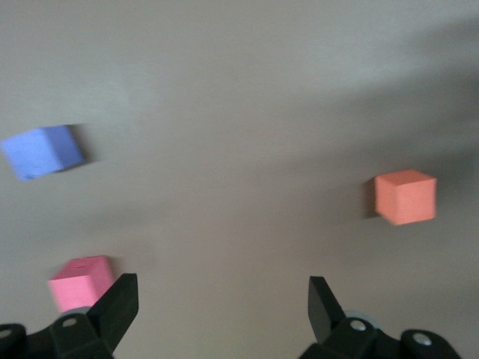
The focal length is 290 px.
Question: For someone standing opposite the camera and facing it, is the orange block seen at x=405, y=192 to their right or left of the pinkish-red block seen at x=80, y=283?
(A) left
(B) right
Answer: A

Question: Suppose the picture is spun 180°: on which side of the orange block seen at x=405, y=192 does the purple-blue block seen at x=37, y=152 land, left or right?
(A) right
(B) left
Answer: A

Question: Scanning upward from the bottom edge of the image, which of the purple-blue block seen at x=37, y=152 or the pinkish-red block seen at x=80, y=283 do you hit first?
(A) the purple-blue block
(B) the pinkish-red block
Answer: B

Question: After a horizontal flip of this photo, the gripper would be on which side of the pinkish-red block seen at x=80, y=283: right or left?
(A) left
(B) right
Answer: A

